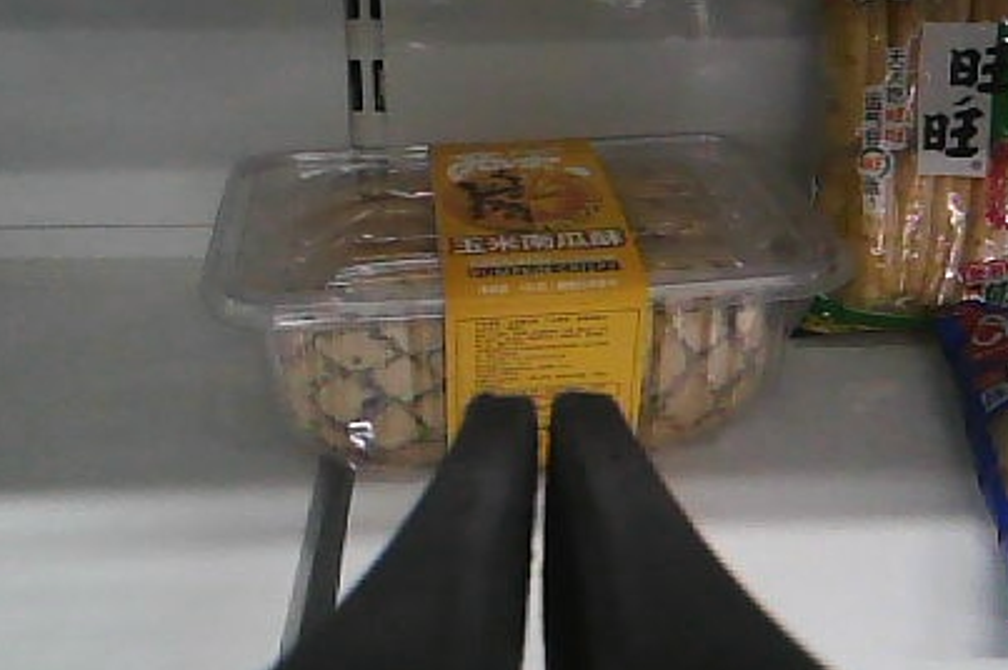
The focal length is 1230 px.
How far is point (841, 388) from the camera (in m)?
0.53
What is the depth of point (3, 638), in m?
0.40
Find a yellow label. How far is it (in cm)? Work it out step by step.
Pixel: (549, 296)
Edges: (445, 301), (645, 289)
Size in pixels = sqrt((645 - 445)^2 + (301 - 289)^2) = 200 px
Physical size ≈ 7.0 cm
Distance = focal length * physical size / size in pixels = 1230 * 7.0 / 200 = 43.0 cm
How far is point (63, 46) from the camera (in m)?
0.61
